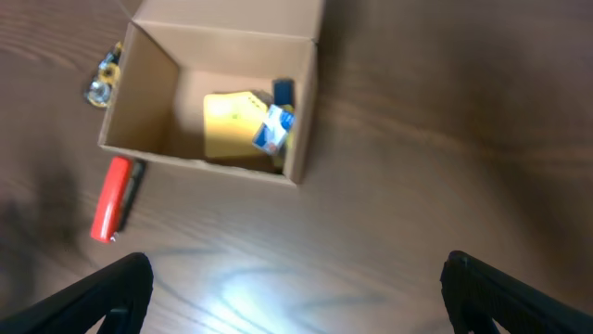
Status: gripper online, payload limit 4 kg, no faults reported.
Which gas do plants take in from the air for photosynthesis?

Carbon dioxide

Judging by depth only, is the spot at <23, 62> nearer to the viewer than the point at <232, 284>? Reply YES or NO.

NO

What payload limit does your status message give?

4 kg

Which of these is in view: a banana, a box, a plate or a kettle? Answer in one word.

Box

How far does the spot at <492, 14> lie from the point of view of this shot? No need to be exact.

Its depth is about 372 mm.

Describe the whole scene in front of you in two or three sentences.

An open cardboard-coloured box sits on a dark brown wooden surface, with a yellow item and some blue items inside it. To the left of the box are a red and black object and a small shiny item with yellow on it. Two dark gripper fingers show at the bottom corners, and light reflects off the surface between them.

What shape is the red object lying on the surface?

Long and narrow

